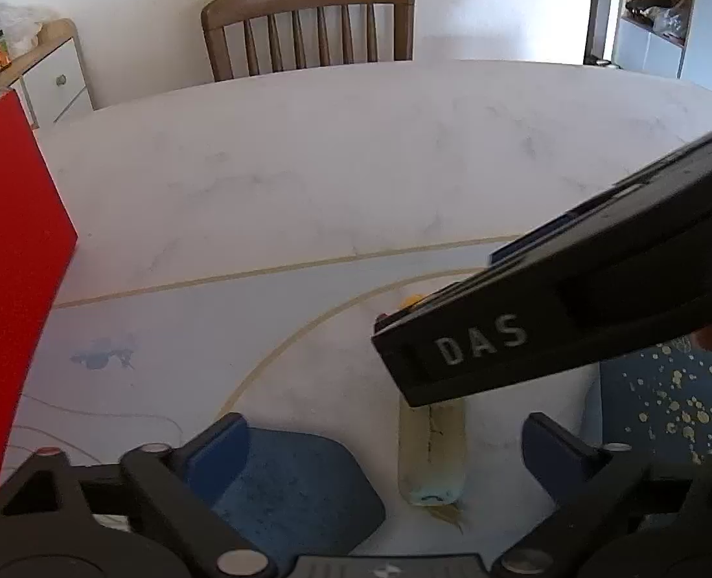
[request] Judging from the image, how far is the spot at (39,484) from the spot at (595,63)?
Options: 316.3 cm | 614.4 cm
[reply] 316.3 cm
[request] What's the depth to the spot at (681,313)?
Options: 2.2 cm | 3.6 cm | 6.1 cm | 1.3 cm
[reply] 6.1 cm
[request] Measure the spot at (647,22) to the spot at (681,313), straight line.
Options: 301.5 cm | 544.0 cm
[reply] 301.5 cm
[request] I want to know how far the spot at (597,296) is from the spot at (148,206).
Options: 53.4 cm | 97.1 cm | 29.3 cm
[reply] 29.3 cm
